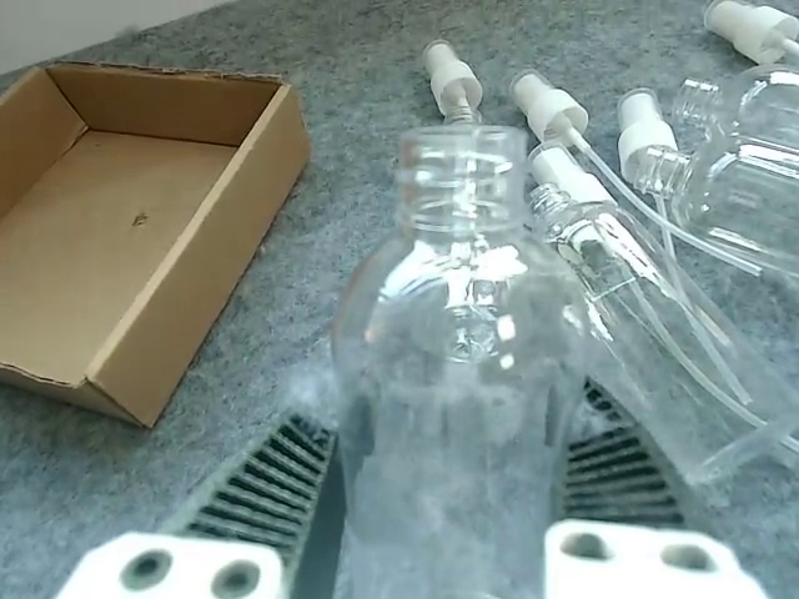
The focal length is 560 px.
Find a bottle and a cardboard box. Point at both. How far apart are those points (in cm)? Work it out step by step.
Bottle: pixel (708, 399), depth ≈ 18.7 cm
Cardboard box: pixel (145, 177), depth ≈ 29.0 cm
Offset in the image plane ≈ 25.1 cm
Depth offset = 29.0 − 18.7 = 10.3 cm
Total distance = √(offset in the image plane² + depth offset²) = √(25.1² + 10.3²) = 27.1 cm
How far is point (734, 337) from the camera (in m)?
0.20
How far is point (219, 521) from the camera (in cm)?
8.6
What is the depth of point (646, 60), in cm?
29.1
